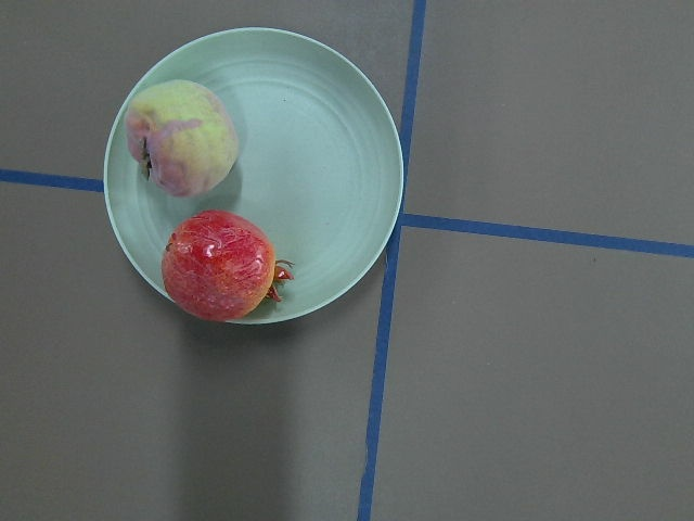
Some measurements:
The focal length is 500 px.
Prompt: distance camera the spot at pixel (115, 155)
(A) 10.9 in (B) 15.3 in
Response: (B) 15.3 in

Prompt: I want the one farther from the camera, the spot at pixel (174, 181) or the spot at pixel (688, 230).
(A) the spot at pixel (174, 181) (B) the spot at pixel (688, 230)
Response: (B) the spot at pixel (688, 230)

Prompt: How far into the scene is the spot at pixel (606, 385), counting from the camera?
(A) 31.2 in (B) 8.3 in (C) 16.1 in (D) 4.3 in
Response: (C) 16.1 in

